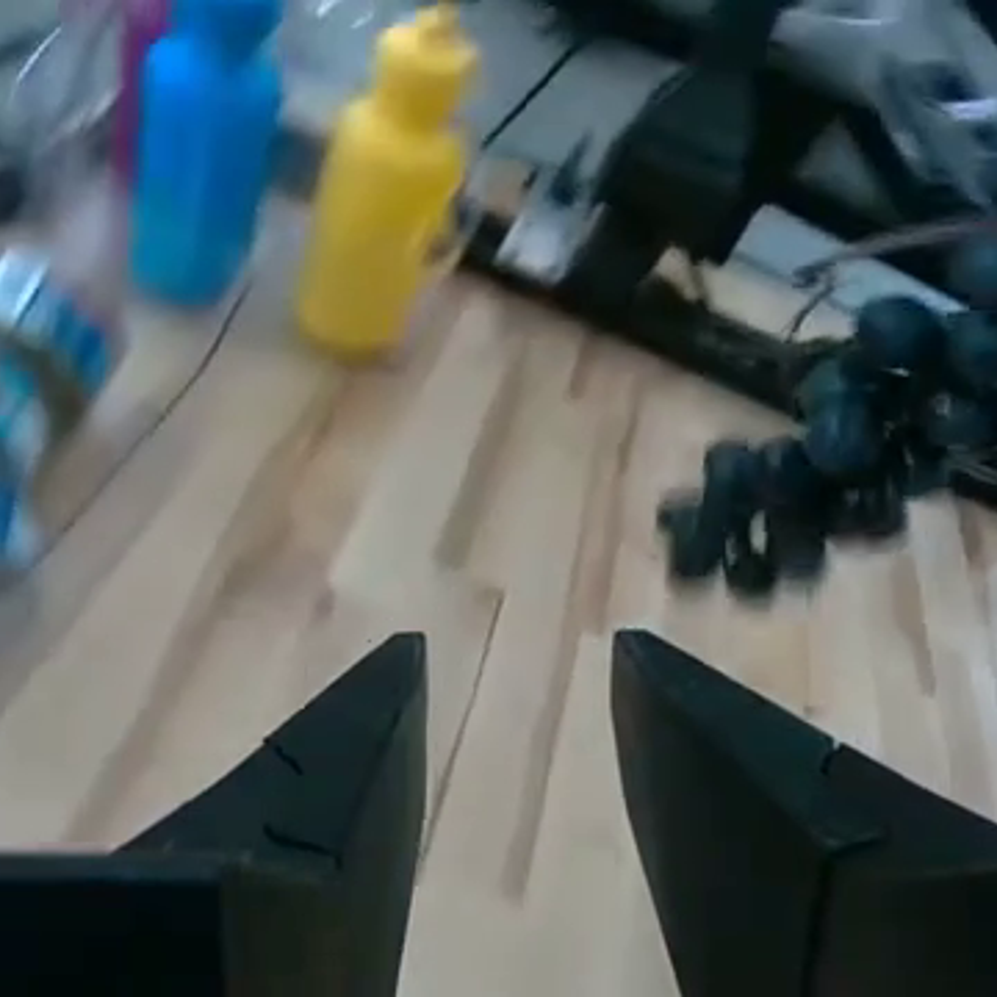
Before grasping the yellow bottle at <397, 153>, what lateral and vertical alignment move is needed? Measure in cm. Left 3.7 centimeters, then up 6.9 centimeters.
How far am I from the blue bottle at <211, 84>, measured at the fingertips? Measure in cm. 43.2 centimeters.
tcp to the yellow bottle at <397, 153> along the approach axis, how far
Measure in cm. 40.7 centimeters.
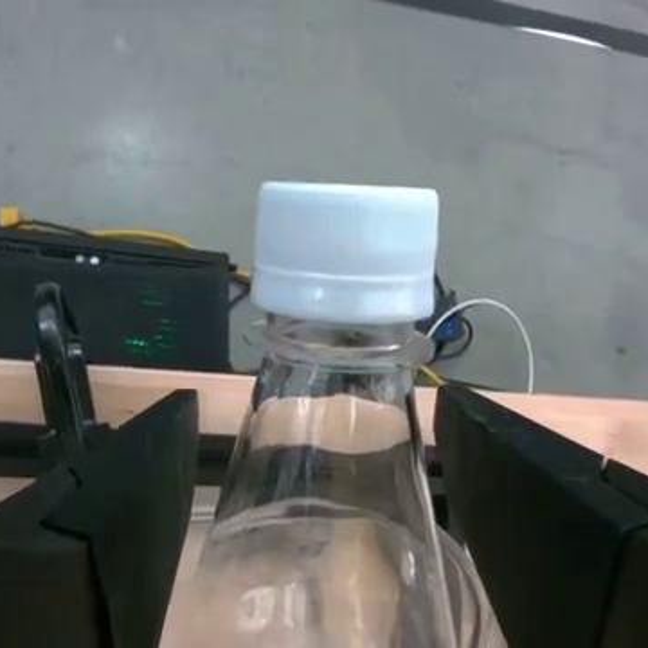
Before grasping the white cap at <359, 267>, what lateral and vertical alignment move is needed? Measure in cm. Right 0.4 centimeters, then up 2.8 centimeters.
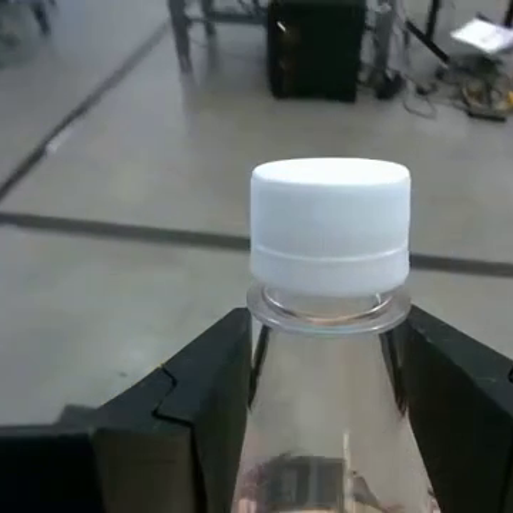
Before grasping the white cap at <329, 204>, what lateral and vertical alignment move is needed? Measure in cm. Left 0.2 centimeters, then up 3.2 centimeters.
